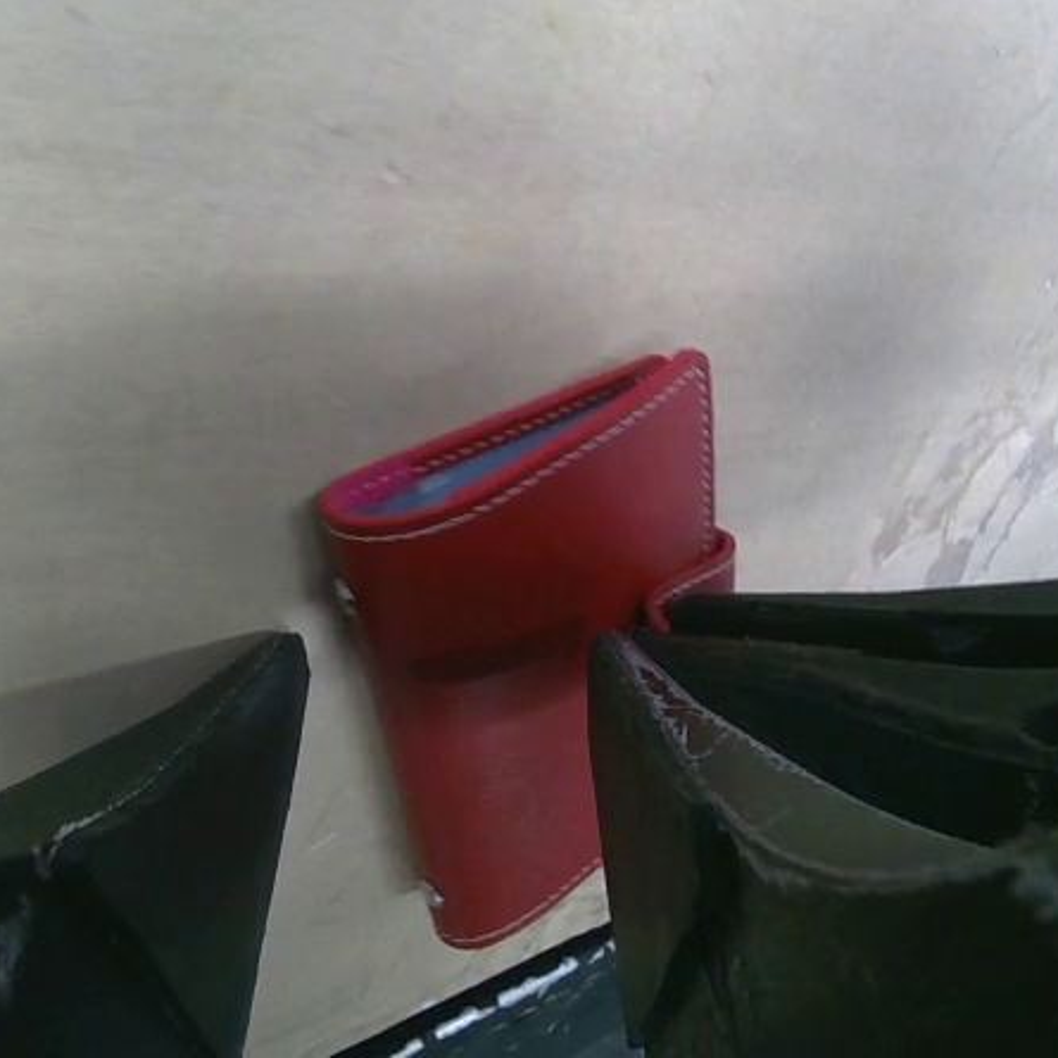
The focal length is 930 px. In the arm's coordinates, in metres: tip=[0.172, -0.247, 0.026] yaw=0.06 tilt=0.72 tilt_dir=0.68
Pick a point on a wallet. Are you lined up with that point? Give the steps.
Wallet: pixel (543, 529)
Going straight down, the gripper lands at: (443, 651)
Offset right in the picture ≈ 0.018 m
Offset up in the picture ≈ 0.018 m
Picture right, in the arm's axes = (cos(yaw), sin(yaw)) = (cos(0.06), sin(0.06)) = (0.998, 0.060)
Picture up, in the arm's axes = (-sin(yaw), cos(yaw)) = (-0.060, 0.998)
Move = offset right * picture right + offset up * picture up = 0.018 * (0.998, 0.060) + 0.018 * (-0.060, 0.998) = (0.017, 0.019) m
Goal = tip + move = (0.172, -0.247) + (0.017, 0.019) = (0.189, -0.228) m
Distance to move = sqrt(0.017^2 + 0.019^2) = 0.025 m
Lined up (within 0.02 m)? 0.025 >= 0.02, so no
